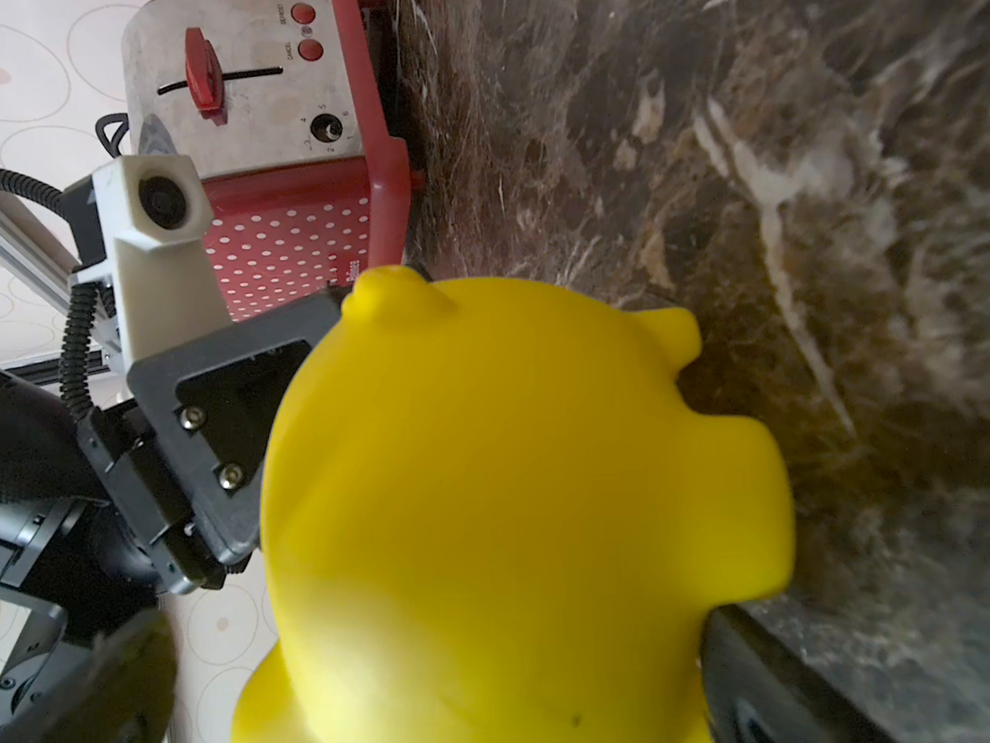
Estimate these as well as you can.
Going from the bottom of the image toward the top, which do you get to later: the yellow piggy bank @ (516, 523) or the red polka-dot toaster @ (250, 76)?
The red polka-dot toaster
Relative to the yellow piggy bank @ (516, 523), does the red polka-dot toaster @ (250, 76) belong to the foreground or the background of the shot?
The background
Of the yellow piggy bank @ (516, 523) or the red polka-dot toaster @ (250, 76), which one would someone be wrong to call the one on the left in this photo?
The yellow piggy bank
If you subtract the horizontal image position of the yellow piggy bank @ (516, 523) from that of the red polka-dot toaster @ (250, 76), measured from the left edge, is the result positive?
No
